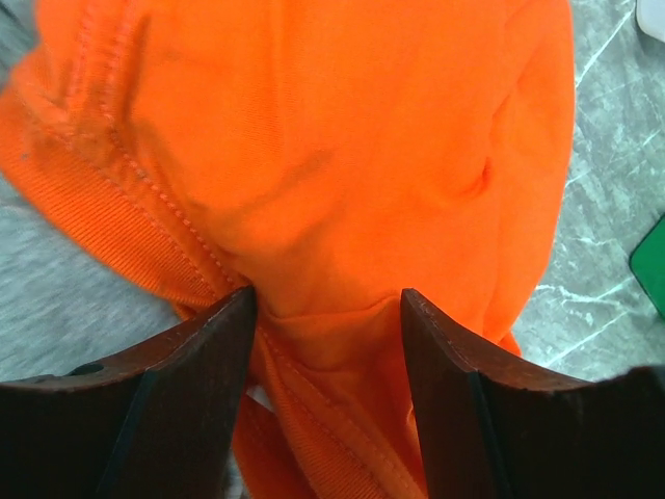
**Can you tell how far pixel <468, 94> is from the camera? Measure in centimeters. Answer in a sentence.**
The distance between the lens and pixel <468, 94> is 14.5 centimeters.

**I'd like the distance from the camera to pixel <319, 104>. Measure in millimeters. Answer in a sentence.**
Pixel <319, 104> is at a depth of 121 millimeters.

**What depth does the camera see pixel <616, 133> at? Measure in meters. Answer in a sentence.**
From where the picture was taken, pixel <616, 133> is about 0.238 meters away.

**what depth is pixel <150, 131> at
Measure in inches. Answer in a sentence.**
Seen from the camera, pixel <150, 131> lies at a depth of 4.5 inches.

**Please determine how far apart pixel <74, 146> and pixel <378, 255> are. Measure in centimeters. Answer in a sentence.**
The actual distance between pixel <74, 146> and pixel <378, 255> is close to 9.5 centimeters.

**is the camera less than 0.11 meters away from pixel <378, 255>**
No

